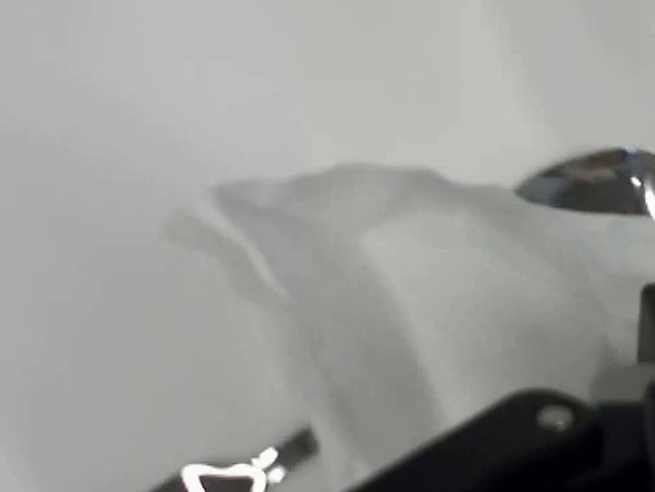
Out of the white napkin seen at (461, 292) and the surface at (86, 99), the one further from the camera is the surface at (86, 99).
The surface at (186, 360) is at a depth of 11.3 inches.
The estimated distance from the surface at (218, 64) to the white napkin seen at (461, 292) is 5.6 inches.
